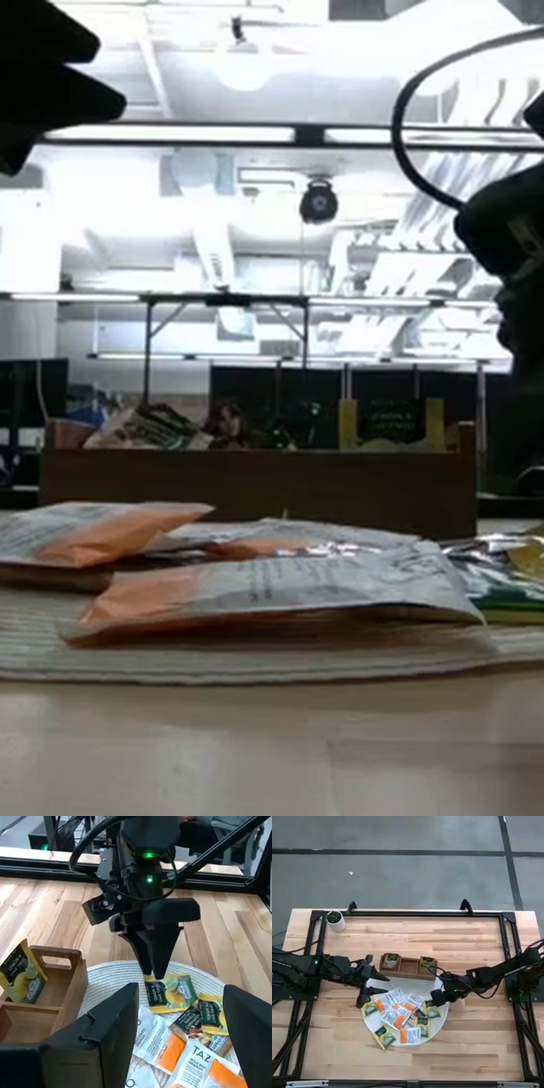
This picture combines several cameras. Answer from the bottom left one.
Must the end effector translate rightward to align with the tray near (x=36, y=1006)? no
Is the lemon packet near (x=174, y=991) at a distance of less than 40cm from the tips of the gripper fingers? yes
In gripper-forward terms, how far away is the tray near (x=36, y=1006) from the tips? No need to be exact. Approx. 6in.
